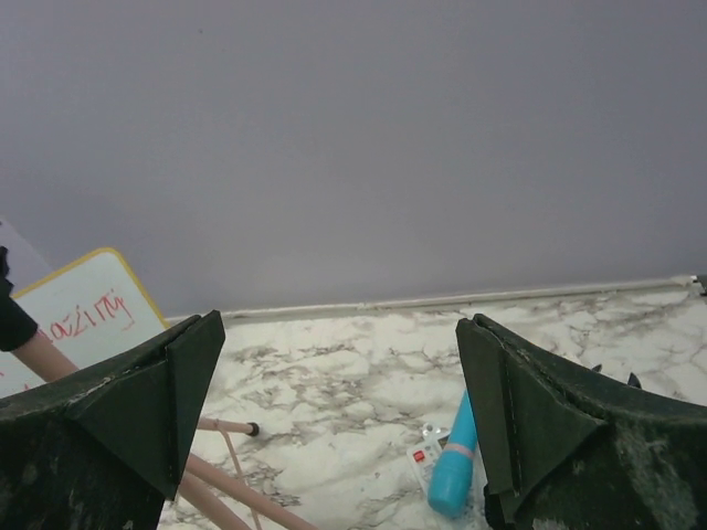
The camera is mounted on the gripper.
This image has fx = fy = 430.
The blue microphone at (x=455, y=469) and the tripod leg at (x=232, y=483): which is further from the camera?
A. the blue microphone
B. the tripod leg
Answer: A.
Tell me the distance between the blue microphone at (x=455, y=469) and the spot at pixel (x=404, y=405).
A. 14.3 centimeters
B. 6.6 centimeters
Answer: A.
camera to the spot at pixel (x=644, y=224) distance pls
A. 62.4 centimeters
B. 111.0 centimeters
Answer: A.
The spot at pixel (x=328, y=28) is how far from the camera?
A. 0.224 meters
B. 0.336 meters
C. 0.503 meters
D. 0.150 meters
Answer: C.
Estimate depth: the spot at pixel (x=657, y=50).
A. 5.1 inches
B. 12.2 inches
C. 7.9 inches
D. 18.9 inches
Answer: D.
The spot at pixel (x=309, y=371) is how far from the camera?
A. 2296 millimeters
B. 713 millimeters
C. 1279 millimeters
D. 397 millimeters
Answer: B.
